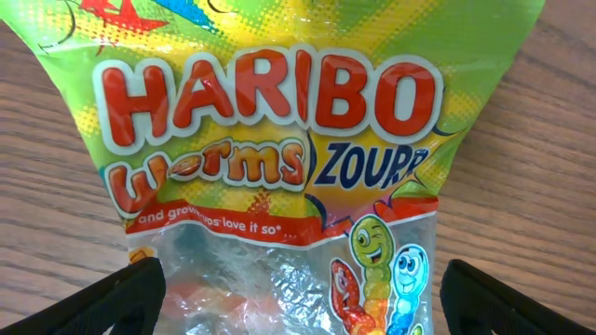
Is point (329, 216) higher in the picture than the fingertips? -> yes
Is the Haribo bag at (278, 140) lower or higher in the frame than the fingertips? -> higher
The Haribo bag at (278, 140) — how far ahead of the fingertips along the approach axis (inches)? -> ~0.9 inches
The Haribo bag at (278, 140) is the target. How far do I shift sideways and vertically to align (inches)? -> 0.2 inches left, then 1.4 inches up
